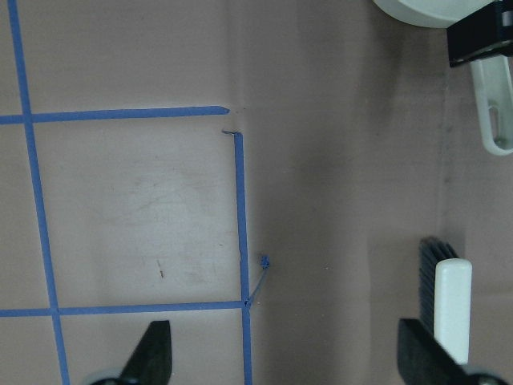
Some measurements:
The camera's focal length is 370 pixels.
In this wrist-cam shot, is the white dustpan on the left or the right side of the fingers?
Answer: right
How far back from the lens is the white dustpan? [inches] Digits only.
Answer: 15.8
